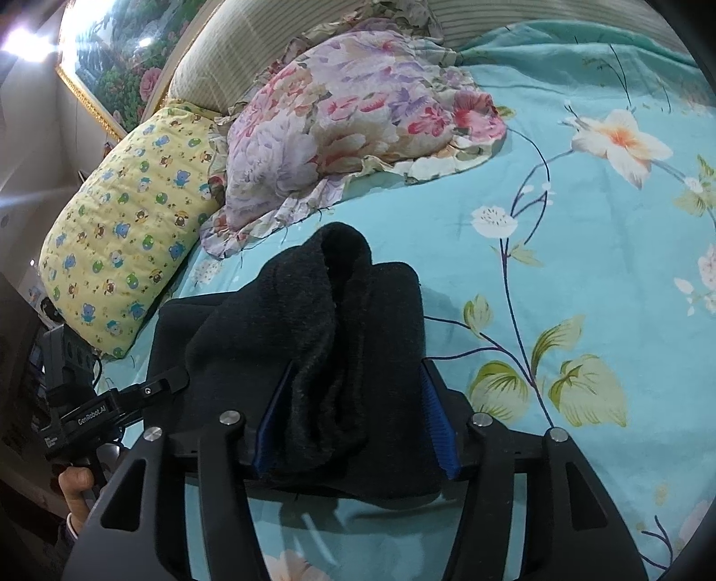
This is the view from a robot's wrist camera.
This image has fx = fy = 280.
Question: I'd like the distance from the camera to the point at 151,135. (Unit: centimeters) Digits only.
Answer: 39.0

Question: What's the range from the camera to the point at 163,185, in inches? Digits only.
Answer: 15.5

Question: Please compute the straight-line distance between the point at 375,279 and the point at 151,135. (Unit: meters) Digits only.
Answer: 0.608

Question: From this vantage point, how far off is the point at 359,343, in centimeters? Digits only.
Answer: 11.3

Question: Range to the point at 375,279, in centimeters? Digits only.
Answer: 13.7

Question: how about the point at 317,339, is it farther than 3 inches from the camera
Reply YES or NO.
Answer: YES

